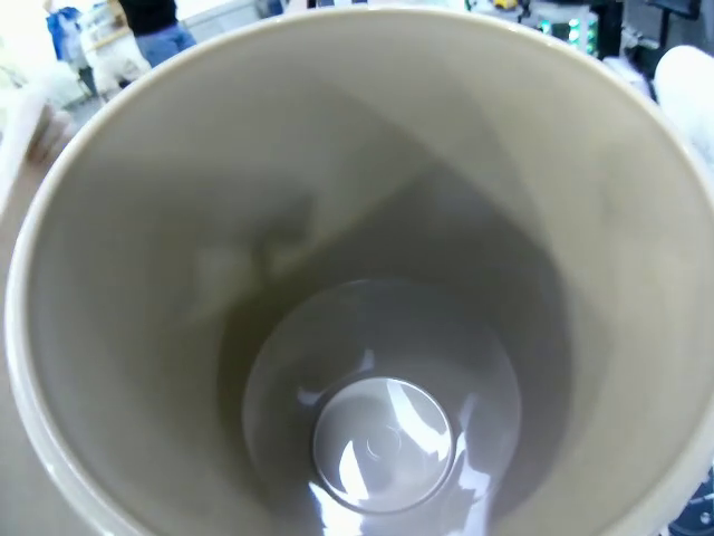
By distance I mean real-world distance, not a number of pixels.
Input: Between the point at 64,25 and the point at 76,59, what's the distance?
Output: approx 0.46 metres
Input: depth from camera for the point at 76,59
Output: Depth: 2.66 metres.
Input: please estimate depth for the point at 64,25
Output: 2.23 metres.
